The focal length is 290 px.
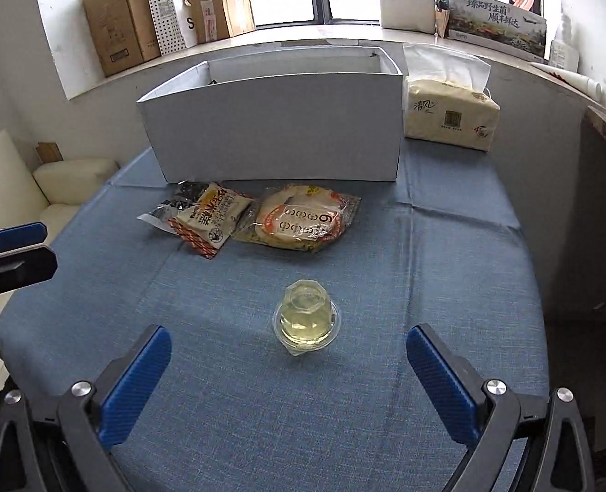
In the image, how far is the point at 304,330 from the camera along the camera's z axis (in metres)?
0.177

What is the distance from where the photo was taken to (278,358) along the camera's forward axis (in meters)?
0.178

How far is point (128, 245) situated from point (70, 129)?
89.2 cm

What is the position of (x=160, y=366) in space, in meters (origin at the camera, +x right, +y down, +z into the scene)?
(-0.054, 0.047, 0.092)

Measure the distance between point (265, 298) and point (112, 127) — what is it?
809mm

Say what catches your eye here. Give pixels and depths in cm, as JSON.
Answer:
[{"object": "white box", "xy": [277, 129], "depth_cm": 27.0}, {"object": "jelly cup", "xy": [307, 321], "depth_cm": 17.4}]

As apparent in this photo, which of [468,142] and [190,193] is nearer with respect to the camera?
[190,193]

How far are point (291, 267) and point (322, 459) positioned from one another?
14.8cm

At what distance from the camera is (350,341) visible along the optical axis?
0.598ft

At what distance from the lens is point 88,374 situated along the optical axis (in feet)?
0.544

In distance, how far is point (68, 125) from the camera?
2.274 feet

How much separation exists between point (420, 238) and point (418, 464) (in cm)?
18.3

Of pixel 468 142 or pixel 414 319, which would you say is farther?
pixel 468 142

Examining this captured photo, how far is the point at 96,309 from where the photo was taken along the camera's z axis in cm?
21.1

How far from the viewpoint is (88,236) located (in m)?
0.285

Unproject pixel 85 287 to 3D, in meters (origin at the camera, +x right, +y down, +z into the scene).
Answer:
(-0.223, 0.044, 0.229)

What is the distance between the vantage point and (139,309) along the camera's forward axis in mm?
210
